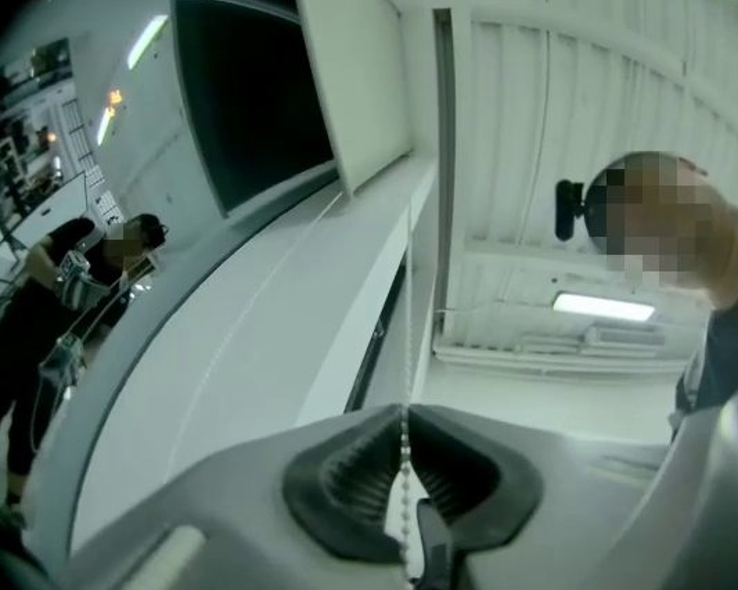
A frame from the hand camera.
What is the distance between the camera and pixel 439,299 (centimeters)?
Somewhere near 197.6cm.
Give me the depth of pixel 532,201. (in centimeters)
About 113.6cm from the camera.
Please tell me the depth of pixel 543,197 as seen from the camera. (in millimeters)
It's about 1080mm away.
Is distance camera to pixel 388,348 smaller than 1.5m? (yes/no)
Yes.
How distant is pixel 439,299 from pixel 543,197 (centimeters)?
~126.2cm
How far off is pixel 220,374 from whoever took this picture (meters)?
The depth is 0.201m.
